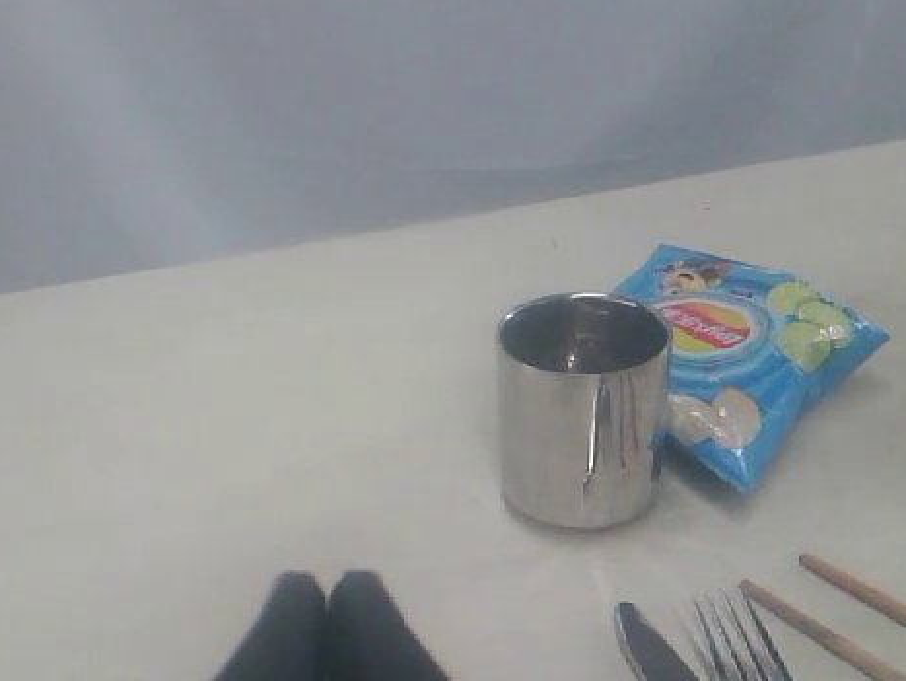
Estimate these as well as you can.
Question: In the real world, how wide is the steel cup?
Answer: Approximately 6.0cm

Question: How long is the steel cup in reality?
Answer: Approximately 9.4cm

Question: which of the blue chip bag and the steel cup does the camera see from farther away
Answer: The blue chip bag

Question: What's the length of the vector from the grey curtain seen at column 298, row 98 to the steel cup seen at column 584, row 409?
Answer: Approximately 62.7cm

